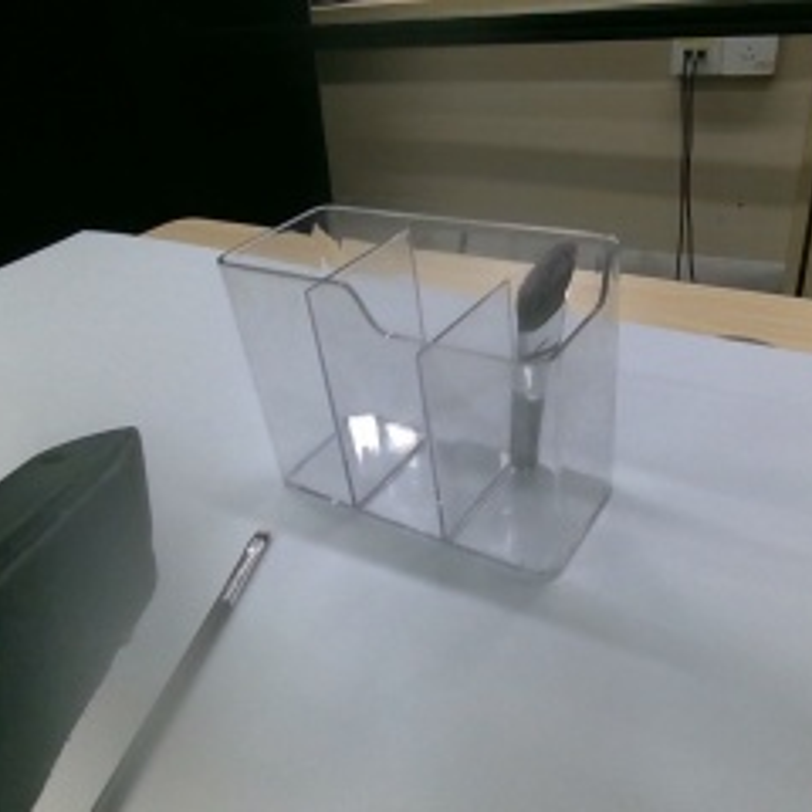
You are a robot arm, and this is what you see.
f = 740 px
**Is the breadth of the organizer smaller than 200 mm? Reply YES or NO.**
YES.

